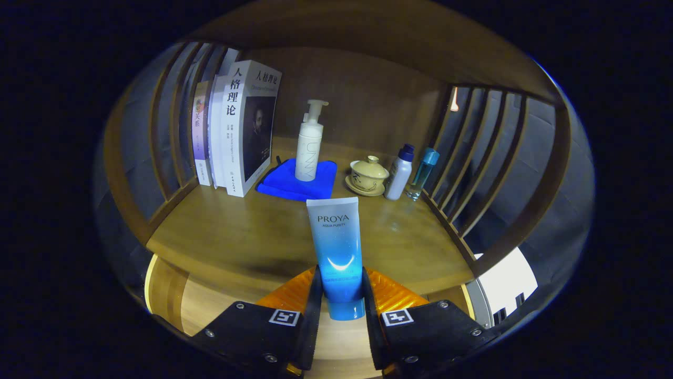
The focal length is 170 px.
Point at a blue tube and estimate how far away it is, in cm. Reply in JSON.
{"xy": [336, 252], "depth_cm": 11.5}
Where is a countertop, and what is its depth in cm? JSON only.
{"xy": [236, 237], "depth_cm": 19.9}
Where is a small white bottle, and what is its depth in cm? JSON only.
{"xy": [399, 171], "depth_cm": 31.8}
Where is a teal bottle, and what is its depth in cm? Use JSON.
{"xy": [421, 173], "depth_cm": 35.9}
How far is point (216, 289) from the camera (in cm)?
12.7
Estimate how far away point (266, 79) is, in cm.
20.6
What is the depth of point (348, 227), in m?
0.11
